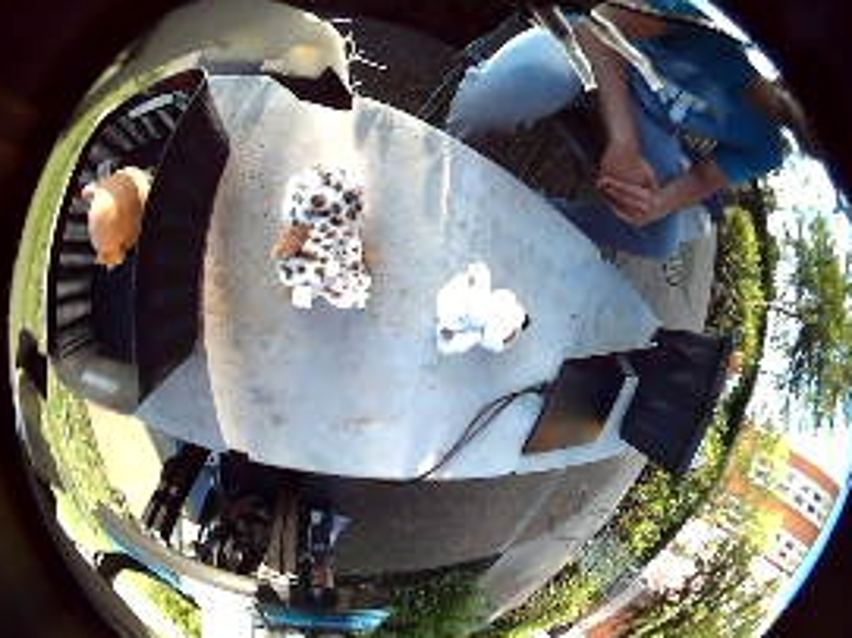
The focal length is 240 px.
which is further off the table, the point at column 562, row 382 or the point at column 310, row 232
the point at column 310, row 232
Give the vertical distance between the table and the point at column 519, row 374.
0.0cm
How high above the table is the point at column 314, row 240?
7.7cm
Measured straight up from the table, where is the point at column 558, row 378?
1.6cm
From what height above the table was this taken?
33.0cm
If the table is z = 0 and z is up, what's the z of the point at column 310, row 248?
8.4cm
